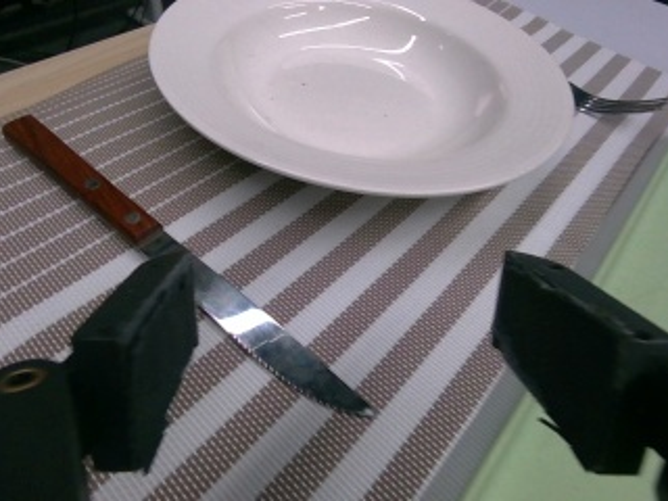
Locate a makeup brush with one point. I can't answer that: there isn't a makeup brush in the photo.
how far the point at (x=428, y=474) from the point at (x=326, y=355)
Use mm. 50 millimetres or so.
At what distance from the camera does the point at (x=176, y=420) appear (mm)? The depth is 141 millimetres.
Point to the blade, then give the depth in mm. (x=268, y=345), 161 millimetres
